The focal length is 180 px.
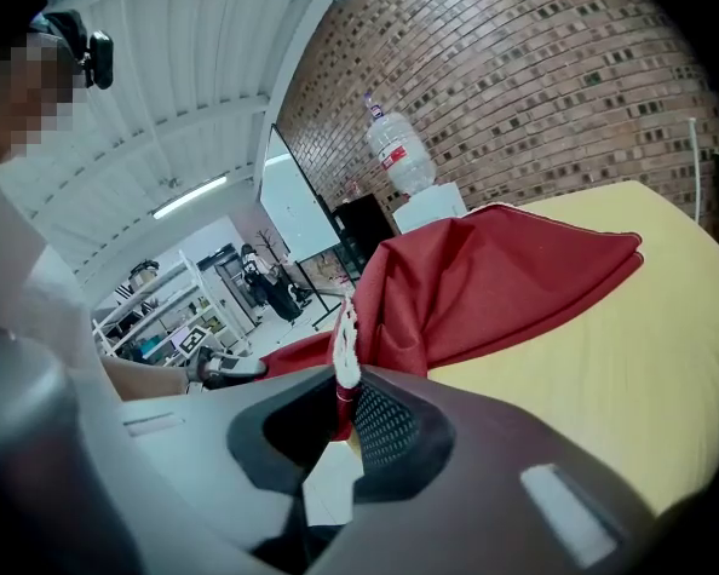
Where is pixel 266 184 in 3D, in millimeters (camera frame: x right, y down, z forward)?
(-846, -946, 1421)

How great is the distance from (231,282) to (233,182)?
84.39 inches

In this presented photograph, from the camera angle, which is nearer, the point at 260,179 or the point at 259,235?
the point at 260,179

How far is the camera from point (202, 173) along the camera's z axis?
6.749 feet

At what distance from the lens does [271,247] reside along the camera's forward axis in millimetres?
3542

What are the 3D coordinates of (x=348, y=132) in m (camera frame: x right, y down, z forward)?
(-0.078, -1.252, 1.200)

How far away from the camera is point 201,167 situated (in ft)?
6.291

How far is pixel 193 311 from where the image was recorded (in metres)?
2.371

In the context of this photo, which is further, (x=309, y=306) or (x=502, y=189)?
(x=309, y=306)

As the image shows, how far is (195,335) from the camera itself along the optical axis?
0.888 feet

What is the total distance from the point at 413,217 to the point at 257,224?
391.2cm

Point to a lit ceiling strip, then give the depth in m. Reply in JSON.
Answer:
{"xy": [189, 195], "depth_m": 1.730}

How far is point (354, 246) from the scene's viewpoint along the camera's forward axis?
1.364 metres

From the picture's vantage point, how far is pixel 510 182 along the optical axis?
2.489ft

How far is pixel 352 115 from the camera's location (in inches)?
42.08

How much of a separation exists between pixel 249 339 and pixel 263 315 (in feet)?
2.887

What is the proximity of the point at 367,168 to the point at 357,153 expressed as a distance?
0.509 ft
